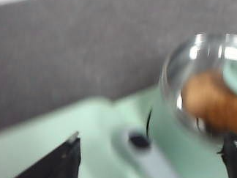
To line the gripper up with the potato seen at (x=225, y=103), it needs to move 7.1 cm right.
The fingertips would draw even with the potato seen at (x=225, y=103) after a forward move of 19.1 cm.
